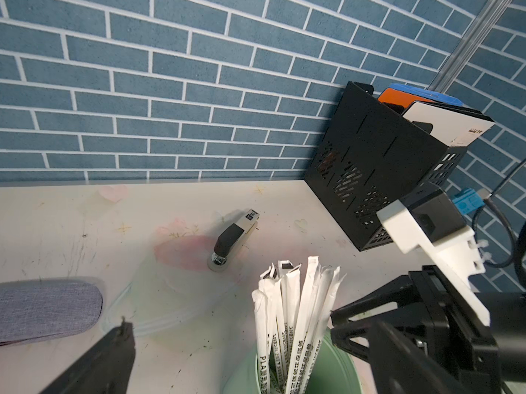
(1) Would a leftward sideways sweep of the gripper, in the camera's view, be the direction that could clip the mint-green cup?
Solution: no
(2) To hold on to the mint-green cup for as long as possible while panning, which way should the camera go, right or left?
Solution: right
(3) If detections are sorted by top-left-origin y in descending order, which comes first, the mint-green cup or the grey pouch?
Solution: the mint-green cup
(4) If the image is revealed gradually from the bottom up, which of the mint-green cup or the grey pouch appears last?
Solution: the grey pouch
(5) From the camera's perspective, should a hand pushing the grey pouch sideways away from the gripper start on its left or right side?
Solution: right
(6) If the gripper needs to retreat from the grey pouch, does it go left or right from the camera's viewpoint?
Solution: right
